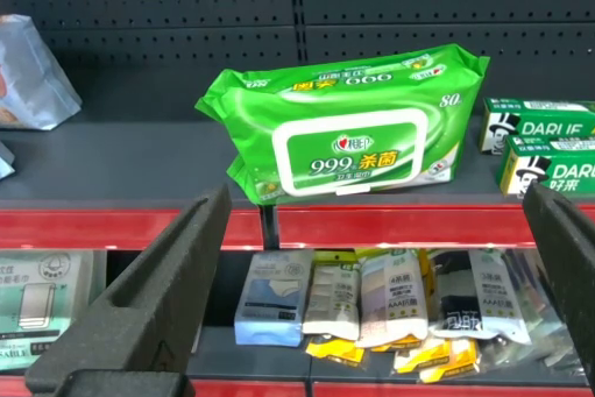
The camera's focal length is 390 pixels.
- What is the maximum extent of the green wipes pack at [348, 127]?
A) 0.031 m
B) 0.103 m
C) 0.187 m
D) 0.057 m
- C)
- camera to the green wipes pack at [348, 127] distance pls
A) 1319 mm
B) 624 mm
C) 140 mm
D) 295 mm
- D)
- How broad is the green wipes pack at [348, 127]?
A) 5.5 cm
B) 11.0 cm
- B)
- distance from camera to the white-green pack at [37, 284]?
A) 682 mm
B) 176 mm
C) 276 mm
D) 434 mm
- A)
